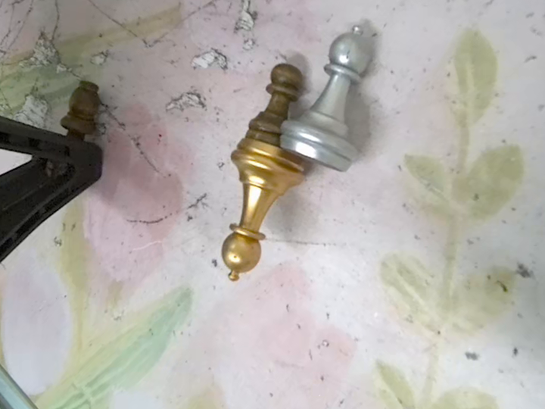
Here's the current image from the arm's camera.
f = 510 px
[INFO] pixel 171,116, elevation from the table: 0 cm.
